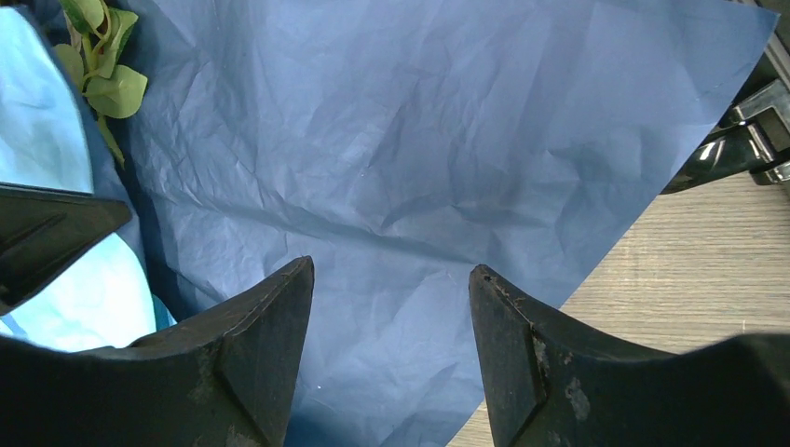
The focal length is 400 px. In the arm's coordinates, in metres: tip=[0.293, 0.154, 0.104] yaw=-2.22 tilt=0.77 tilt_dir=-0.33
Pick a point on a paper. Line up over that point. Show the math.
Paper: pixel (410, 140)
Spot straight below the gripper: (430, 235)
Gap right in the picture ≈ -0.008 m
Gap up in the picture ≈ 0.050 m
Picture right, in the arm's axes = (cos(yaw), sin(yaw)) = (cos(-2.22), sin(-2.22)) = (-0.605, -0.797)
Picture up, in the arm's axes = (-sin(yaw), cos(yaw)) = (0.797, -0.605)
Move = gap right × picture right + gap up × picture up = -0.008 × (-0.605, -0.797) + 0.050 × (0.797, -0.605) = (0.045, -0.024) m
Target = tip + move = (0.293, 0.154) + (0.045, -0.024) = (0.338, 0.130) m
Distance to move = √(0.045² + (-0.024)²) = 0.051 m
Lined up before the move (within 0.02 m)? 0.051 ≥ 0.02, so no
